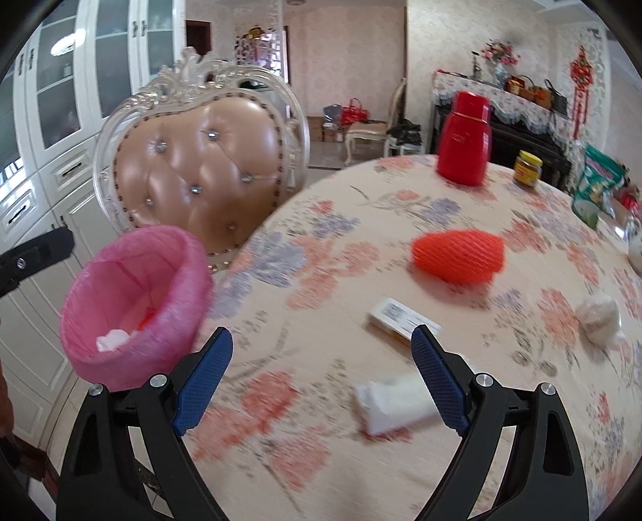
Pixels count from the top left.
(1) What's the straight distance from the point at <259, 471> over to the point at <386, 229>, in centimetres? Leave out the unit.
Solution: 34.4
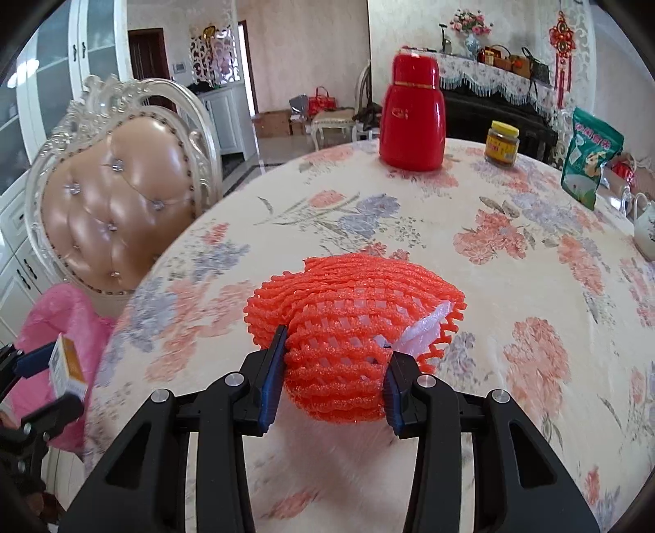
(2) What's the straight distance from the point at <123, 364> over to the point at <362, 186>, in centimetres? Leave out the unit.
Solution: 41.9
